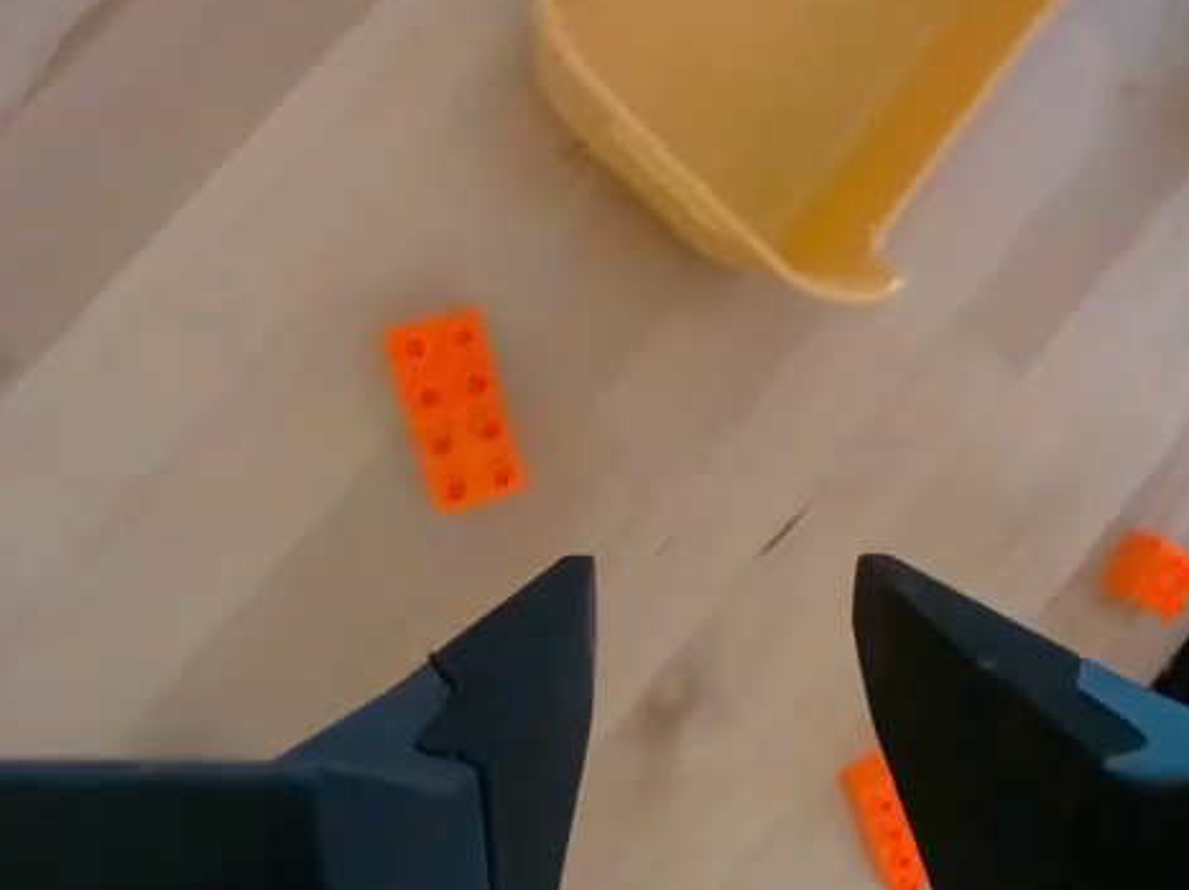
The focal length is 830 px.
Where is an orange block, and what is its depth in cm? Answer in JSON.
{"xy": [440, 350], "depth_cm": 26.9}
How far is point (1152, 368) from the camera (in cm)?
40.2
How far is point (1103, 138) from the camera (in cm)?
36.7
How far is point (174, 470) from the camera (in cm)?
26.7
